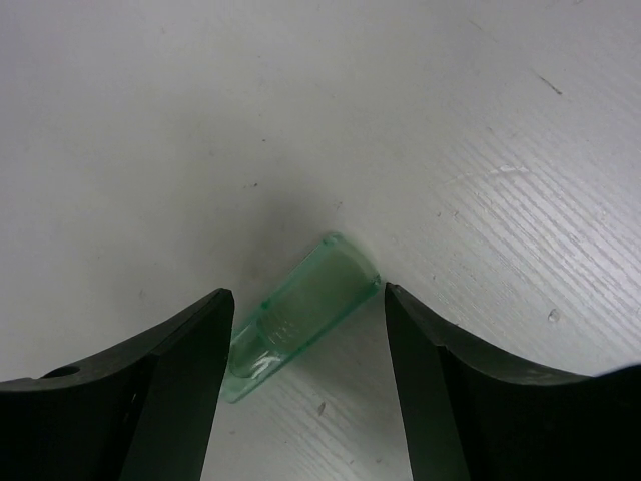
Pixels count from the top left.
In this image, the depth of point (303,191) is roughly 5.9 inches.
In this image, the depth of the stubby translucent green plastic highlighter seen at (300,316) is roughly 5.8 inches.
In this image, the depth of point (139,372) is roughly 3.0 inches.
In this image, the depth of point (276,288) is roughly 6.0 inches.
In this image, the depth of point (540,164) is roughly 5.4 inches.
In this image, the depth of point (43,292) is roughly 6.9 inches.
